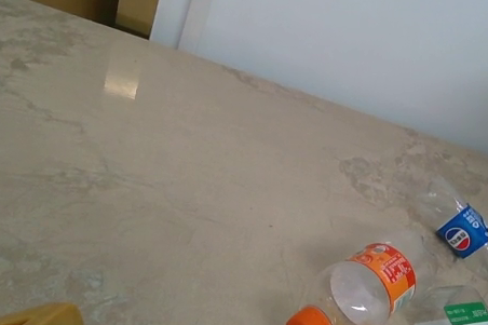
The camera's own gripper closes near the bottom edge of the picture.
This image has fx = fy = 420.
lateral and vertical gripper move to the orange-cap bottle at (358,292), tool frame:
5.3 cm to the right, 15.3 cm down.
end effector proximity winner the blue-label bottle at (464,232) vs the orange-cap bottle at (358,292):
The orange-cap bottle.
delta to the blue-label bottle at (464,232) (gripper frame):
19.0 cm to the right, 19.4 cm down, 30.7 cm forward.
